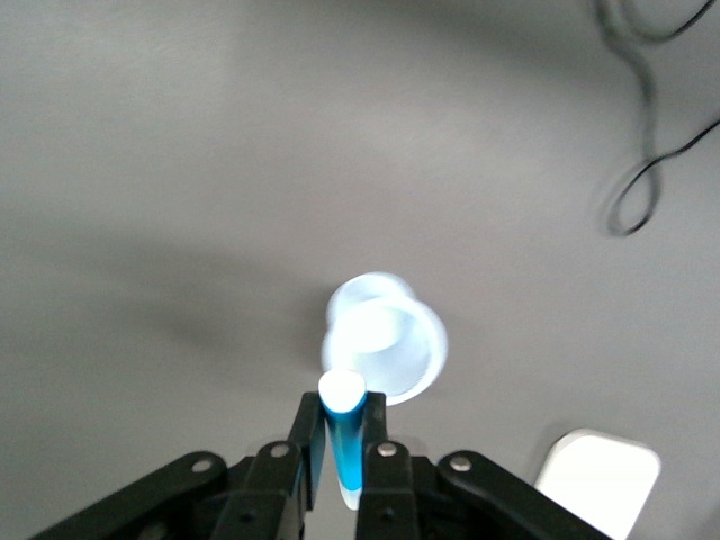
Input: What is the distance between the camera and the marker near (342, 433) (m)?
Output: 0.15 m
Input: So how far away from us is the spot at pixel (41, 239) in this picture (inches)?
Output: 15 in
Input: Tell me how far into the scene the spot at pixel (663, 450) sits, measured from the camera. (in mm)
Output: 486 mm
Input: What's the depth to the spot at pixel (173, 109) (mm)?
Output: 378 mm
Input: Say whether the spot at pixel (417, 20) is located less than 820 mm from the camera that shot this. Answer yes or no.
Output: Yes
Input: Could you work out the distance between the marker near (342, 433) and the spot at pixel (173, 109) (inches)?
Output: 13 in
